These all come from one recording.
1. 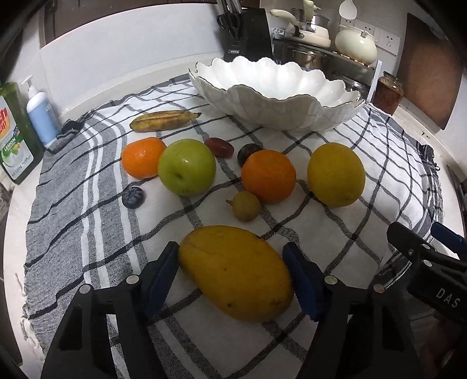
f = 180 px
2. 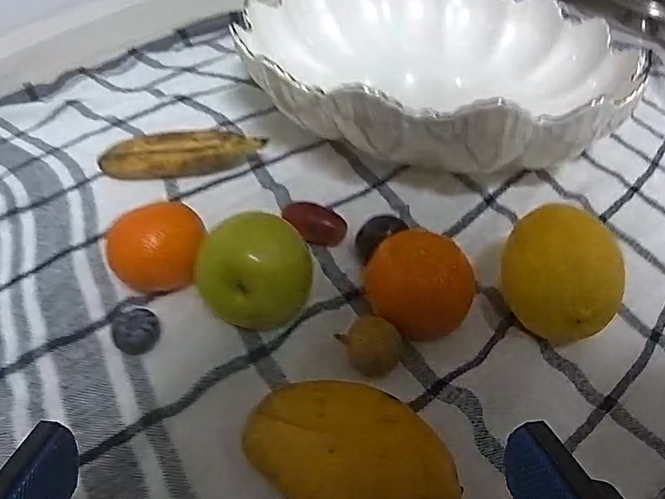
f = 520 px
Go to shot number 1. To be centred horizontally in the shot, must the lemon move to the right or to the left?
Left.

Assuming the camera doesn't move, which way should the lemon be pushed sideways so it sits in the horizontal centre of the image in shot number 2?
Left.

